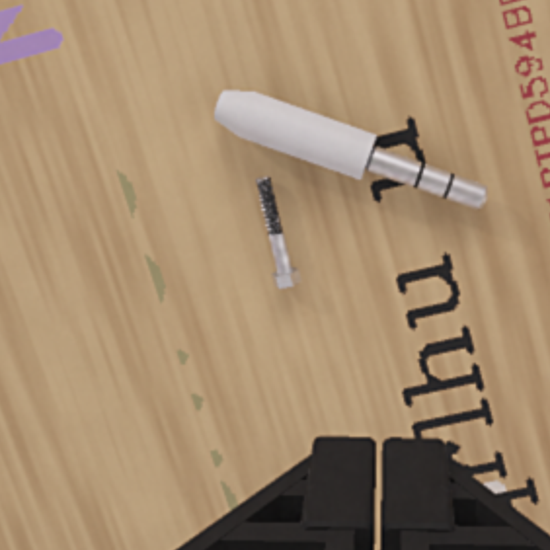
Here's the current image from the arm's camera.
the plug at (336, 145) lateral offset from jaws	1 centimetre to the left
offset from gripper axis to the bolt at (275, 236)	3 centimetres to the left / 0 centimetres up
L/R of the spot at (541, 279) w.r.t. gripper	right
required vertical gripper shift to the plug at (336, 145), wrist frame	3 centimetres up
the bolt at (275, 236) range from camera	22 centimetres
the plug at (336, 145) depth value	20 centimetres
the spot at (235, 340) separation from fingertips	11 centimetres
